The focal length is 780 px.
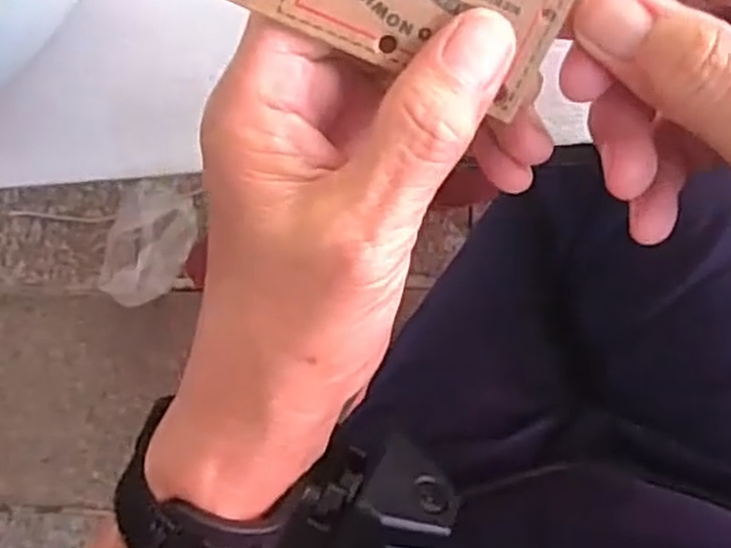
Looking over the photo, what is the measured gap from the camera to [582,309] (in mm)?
440

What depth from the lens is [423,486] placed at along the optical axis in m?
0.25

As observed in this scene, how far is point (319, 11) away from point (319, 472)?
0.465 ft

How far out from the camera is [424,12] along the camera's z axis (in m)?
0.18

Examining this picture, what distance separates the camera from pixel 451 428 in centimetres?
44.1

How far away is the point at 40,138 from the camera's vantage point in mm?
292

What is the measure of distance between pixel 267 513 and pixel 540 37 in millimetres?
154

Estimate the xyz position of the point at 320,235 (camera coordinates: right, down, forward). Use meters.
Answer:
(-0.010, -0.010, 0.182)

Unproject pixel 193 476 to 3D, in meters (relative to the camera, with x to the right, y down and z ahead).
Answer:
(-0.046, 0.054, 0.222)

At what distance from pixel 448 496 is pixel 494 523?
4.25 inches

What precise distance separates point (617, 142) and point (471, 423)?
27.0 cm

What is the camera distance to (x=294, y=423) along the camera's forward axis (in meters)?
0.21

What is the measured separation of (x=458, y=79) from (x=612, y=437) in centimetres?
29.1

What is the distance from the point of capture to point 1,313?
1.16m

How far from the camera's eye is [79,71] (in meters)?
0.28

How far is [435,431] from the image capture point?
442 mm

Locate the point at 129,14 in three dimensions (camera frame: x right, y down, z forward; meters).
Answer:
(-0.085, -0.094, 0.274)
